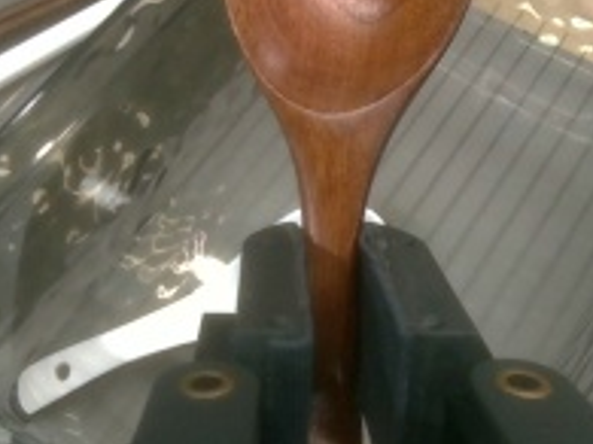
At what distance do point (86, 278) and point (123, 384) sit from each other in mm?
43

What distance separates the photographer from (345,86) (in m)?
0.09

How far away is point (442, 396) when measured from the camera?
0.07 meters

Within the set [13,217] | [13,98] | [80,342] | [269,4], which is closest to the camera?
[269,4]

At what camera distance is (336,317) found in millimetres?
92

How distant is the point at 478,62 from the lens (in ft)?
0.90

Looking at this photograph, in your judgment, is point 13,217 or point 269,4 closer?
point 269,4

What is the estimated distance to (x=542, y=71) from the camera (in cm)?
27.0

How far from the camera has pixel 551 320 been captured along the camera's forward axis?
0.748ft

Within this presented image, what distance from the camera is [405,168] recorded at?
0.835 feet

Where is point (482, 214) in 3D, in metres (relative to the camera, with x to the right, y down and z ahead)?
(0.068, -0.003, 0.245)

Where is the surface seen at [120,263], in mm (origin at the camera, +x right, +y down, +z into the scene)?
(-66, 15, 242)

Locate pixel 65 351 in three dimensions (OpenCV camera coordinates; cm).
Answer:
(-8.1, 4.5, 22.7)

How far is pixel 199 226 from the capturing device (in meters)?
0.25

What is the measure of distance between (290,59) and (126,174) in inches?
6.27

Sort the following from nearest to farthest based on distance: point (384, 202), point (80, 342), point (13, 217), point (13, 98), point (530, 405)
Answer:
point (530, 405)
point (13, 217)
point (80, 342)
point (384, 202)
point (13, 98)

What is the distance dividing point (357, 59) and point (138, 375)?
168 millimetres

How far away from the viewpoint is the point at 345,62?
0.09m

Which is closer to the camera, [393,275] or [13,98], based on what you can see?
[393,275]

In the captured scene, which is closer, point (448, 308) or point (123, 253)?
point (448, 308)

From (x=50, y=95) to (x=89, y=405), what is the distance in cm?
10.5

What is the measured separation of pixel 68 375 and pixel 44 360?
0.01 m

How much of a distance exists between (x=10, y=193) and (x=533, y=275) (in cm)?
17.5
